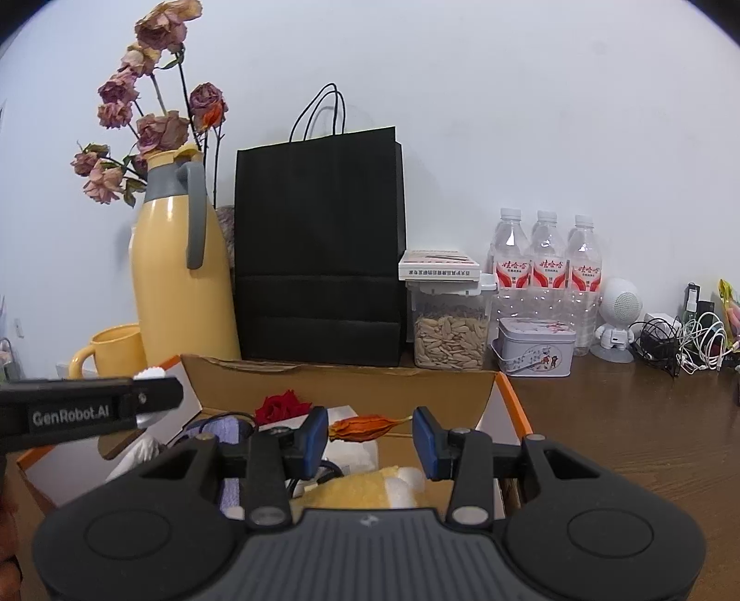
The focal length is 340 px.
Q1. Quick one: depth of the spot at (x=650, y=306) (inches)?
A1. Roughly 18.9 inches.

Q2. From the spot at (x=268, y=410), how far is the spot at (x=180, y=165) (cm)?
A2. Straight line: 31.5 centimeters.

